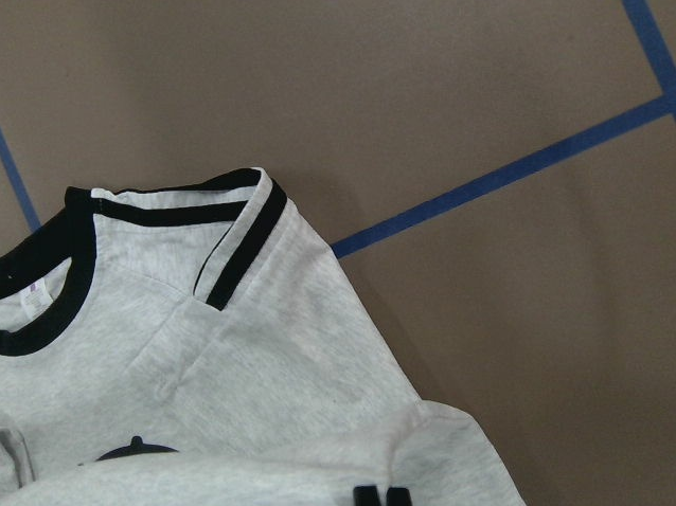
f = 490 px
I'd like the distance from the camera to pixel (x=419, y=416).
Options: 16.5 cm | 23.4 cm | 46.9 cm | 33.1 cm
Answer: 23.4 cm
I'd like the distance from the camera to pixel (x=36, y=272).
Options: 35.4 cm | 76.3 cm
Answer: 35.4 cm
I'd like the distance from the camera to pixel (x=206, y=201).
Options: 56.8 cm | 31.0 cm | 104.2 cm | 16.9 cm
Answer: 31.0 cm
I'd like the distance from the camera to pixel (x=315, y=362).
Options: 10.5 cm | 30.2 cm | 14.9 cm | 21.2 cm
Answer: 30.2 cm
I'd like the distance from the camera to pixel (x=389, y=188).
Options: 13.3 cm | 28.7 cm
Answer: 28.7 cm
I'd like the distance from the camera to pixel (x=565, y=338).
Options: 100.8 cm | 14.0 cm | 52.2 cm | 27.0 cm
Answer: 27.0 cm
